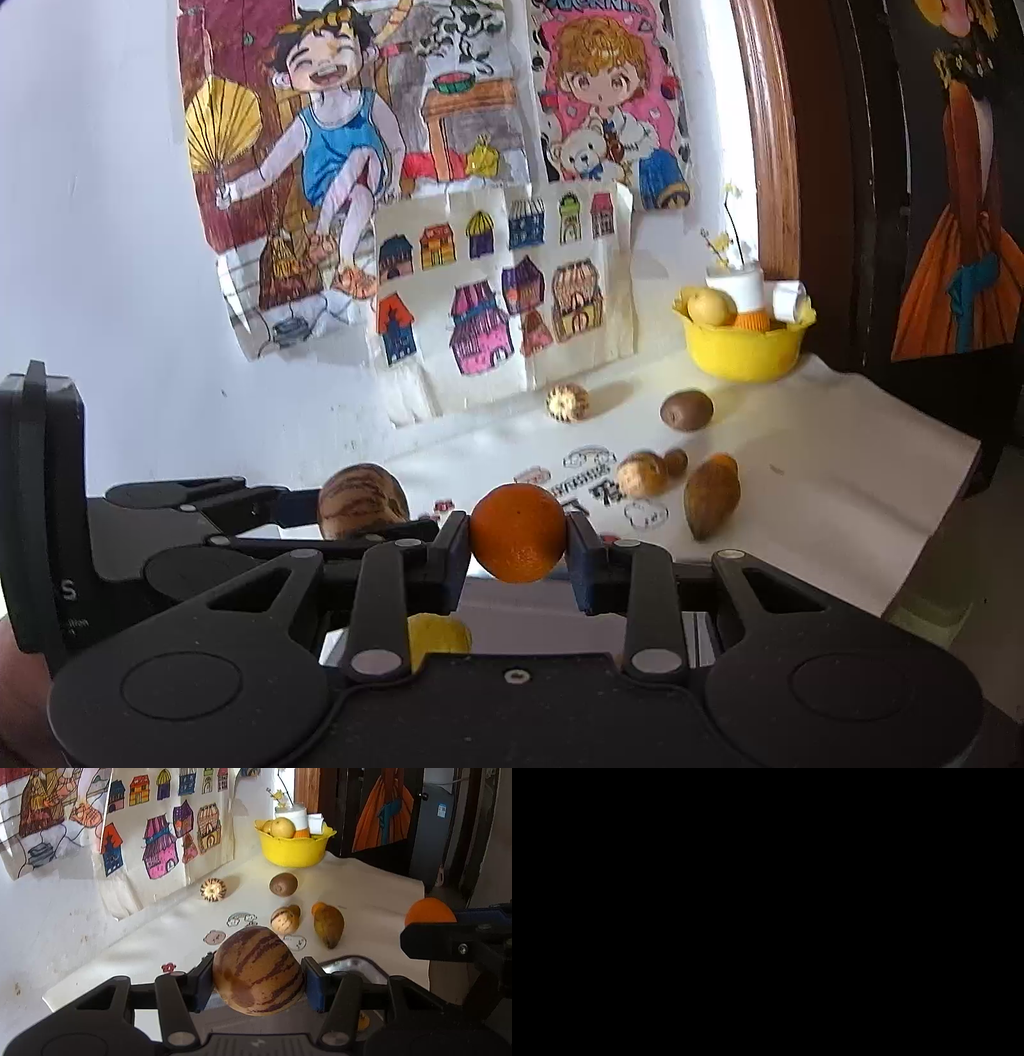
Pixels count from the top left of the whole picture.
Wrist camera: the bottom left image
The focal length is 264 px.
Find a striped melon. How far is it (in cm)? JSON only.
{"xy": [259, 972], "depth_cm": 12.2}
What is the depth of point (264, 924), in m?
0.48
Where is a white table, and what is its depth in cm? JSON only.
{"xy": [370, 894], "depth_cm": 57.7}
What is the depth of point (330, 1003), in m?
0.11
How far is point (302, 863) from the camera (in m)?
0.66
